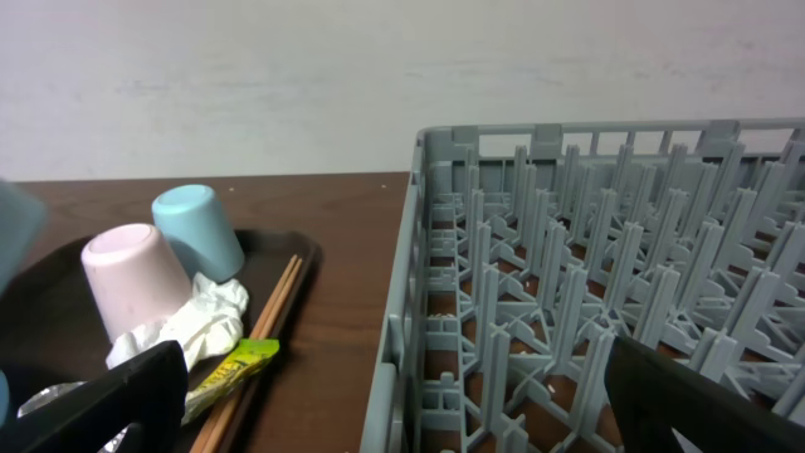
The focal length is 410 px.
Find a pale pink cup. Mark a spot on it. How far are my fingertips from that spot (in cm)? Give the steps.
Where the fingertips would meet: at (397, 374), depth ≈ 9.5 cm
Pale pink cup: at (138, 278), depth ≈ 30.8 cm
Ahead = object depth − fingertip depth = 30.8 − 9.5 = 21.3 cm
Right of the fingertips ≈ -19.7 cm
Down from the fingertips ≈ 0.6 cm
Total distance = √(ahead² + right² + down²) = √(21.3² + (-19.7)² + 0.6²) = 29.0 cm
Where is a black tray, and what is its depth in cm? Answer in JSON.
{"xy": [54, 341], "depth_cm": 34.6}
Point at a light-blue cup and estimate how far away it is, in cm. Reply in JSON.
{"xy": [194, 225], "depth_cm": 37.0}
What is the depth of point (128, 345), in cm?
29.7
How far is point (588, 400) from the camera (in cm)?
23.8
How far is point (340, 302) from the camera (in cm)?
36.7
